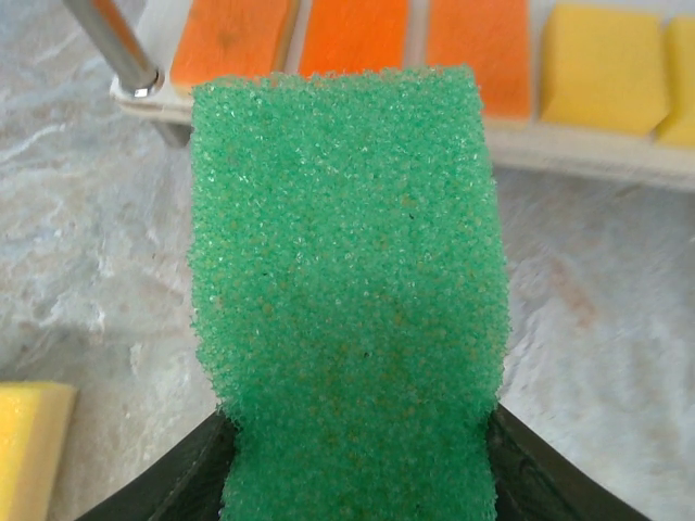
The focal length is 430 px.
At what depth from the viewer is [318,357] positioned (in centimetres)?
9.8

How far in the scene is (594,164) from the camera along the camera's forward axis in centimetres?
28.0

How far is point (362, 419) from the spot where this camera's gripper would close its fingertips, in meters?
0.003

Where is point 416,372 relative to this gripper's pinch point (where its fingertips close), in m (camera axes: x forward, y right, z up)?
(0.003, 0.013, 0.009)

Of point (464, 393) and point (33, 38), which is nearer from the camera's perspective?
point (464, 393)

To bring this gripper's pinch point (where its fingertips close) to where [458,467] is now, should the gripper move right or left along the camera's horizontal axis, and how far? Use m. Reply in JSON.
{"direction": "right", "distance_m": 0.022}

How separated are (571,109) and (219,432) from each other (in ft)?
0.926

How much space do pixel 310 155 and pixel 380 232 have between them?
0.082ft

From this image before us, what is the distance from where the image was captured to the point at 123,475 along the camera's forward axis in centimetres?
26.9

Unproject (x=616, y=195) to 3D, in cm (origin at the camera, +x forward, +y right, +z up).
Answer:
(34.1, 21.4, 5.3)

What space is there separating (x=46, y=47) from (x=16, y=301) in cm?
24.5

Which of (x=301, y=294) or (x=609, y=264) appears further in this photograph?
(x=609, y=264)

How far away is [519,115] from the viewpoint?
0.268 meters

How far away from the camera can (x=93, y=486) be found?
26.7 centimetres

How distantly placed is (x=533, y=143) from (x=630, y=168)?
0.218ft

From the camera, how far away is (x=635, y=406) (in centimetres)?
28.7

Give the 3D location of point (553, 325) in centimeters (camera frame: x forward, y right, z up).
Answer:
(30.5, 14.6, -4.6)

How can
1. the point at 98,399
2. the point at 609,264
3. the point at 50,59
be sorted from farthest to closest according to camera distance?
the point at 50,59 > the point at 609,264 > the point at 98,399

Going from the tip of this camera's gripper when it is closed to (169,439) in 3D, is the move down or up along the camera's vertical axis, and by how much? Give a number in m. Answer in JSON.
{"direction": "down", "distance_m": 0.082}

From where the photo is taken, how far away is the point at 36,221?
0.330 meters

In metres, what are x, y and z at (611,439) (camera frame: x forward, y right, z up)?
(0.280, 0.173, -0.118)

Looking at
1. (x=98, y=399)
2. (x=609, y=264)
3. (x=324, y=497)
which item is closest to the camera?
(x=324, y=497)

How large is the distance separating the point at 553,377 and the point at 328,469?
9.77 inches

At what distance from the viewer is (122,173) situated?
345mm

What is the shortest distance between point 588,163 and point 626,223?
0.286ft

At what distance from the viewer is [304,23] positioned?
0.981 ft

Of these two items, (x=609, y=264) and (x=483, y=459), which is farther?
(x=609, y=264)
